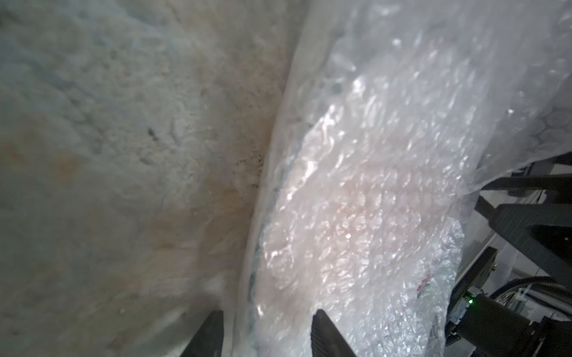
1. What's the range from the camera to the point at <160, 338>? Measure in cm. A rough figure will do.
7 cm
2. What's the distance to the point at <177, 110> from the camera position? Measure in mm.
60 mm
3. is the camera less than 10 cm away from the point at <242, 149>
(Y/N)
Y
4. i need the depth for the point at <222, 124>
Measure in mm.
67 mm
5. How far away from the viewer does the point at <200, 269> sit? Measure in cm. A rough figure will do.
8 cm
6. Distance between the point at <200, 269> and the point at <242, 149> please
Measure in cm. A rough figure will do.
4 cm
